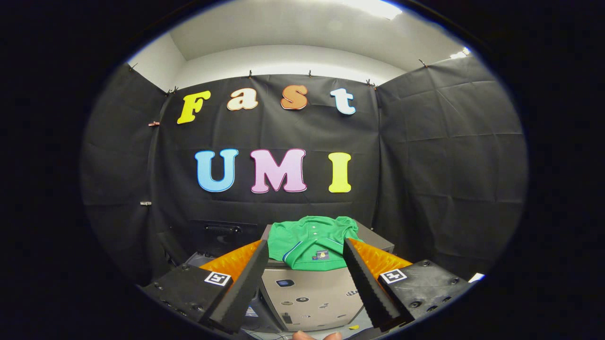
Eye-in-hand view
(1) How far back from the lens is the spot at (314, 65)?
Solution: The camera is 41.1 in from the spot at (314, 65).
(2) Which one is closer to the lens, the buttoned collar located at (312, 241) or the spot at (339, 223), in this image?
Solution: The buttoned collar located at (312, 241) is closer.
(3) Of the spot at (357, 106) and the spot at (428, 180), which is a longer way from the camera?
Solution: The spot at (357, 106).
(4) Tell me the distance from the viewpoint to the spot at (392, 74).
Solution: Somewhere near 42.8 in.
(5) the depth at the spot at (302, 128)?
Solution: Close to 39.5 in.
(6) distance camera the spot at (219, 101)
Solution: I'd estimate 36.4 in.
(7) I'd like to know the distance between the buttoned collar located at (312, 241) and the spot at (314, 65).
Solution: Somewhere around 58.7 in.
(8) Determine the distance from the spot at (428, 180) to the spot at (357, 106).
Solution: I'd say 30.9 in.
